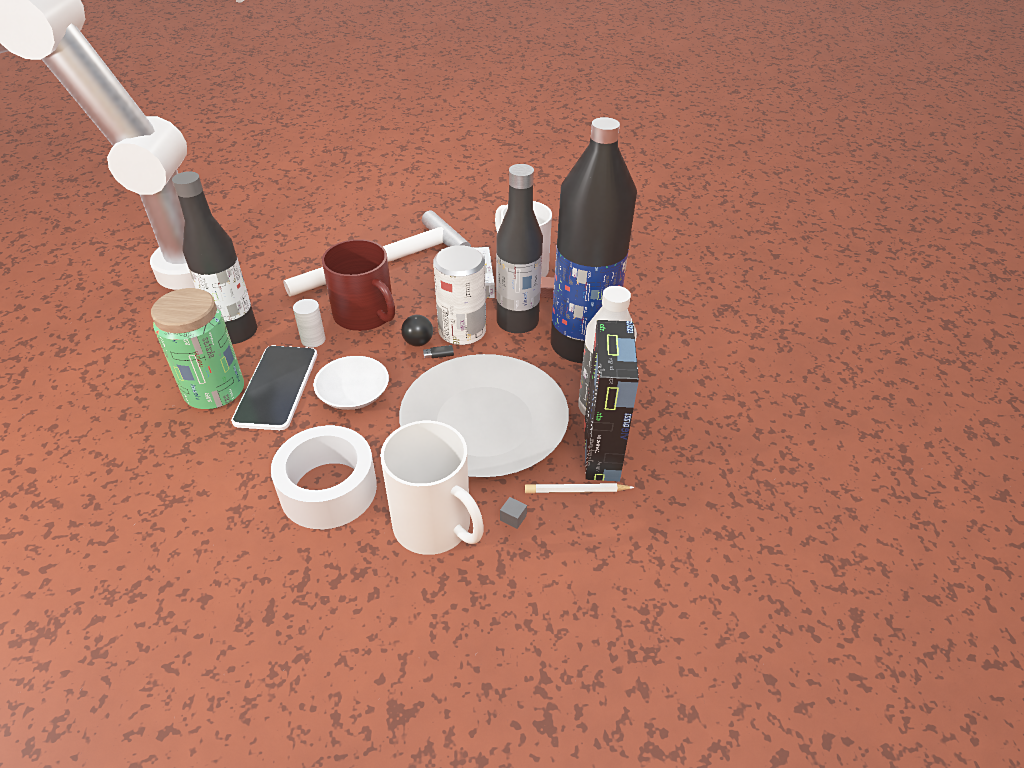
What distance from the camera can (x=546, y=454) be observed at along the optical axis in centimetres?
83.4

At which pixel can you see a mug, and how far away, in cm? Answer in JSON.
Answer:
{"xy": [358, 291], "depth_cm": 97.1}

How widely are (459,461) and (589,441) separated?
0.149 metres

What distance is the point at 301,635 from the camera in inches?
27.39

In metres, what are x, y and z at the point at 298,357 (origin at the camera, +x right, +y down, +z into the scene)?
(-0.281, -0.035, 0.964)

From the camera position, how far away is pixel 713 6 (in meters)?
2.039

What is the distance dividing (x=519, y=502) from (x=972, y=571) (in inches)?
18.61

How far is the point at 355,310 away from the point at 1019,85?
5.357ft

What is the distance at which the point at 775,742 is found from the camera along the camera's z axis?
2.073 ft

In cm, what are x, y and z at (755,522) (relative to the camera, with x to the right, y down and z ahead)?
(26.4, 15.0, 79.6)

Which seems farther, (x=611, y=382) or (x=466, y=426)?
(x=466, y=426)

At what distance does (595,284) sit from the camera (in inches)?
34.86

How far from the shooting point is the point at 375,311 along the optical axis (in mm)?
1004

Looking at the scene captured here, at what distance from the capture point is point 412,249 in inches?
44.76

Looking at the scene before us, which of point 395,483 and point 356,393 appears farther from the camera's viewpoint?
point 356,393

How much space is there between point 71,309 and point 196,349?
0.345 meters

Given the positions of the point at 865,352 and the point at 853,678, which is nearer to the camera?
the point at 853,678

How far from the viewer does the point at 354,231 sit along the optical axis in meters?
1.197
